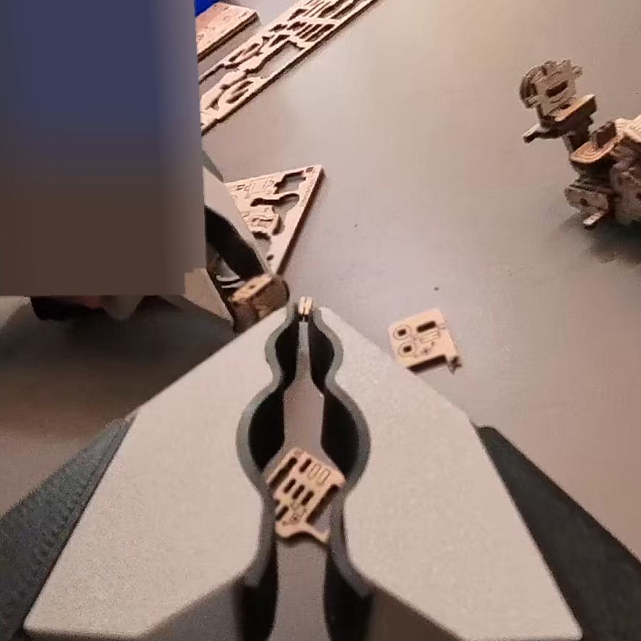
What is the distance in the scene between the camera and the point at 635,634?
0.206 ft

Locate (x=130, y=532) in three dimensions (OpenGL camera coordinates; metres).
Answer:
(-0.024, -0.028, -0.073)

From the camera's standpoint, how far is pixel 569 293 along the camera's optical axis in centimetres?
21.2

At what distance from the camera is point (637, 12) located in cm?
31.4

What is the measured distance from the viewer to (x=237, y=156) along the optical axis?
0.387 m

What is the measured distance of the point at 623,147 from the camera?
0.204 m

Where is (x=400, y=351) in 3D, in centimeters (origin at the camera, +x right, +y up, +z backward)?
(3.0, -1.3, -22.1)

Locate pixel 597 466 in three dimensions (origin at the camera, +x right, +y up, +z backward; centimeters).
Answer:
(7.9, -4.3, -16.8)

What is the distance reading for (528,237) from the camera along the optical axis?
23.9cm

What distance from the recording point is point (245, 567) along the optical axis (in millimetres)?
69

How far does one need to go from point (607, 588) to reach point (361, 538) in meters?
0.029

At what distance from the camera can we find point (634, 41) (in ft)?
0.976

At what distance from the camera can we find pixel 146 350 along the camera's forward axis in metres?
0.289
